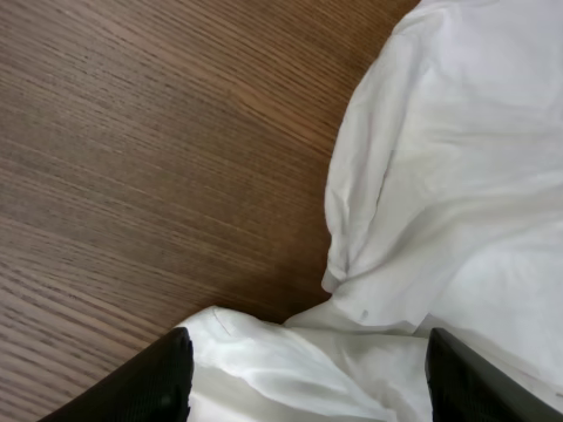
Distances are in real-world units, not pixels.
How far from the spot at pixel column 207, row 206 is the spot at pixel column 556, row 314?
=> Roughly 233 mm.
Say the depth of the spot at pixel column 136, row 161.
=> It's 200 mm away.
I need to know: is the spot at pixel column 249, row 58 over 89 mm from the camera? (Y/N)
=> Y
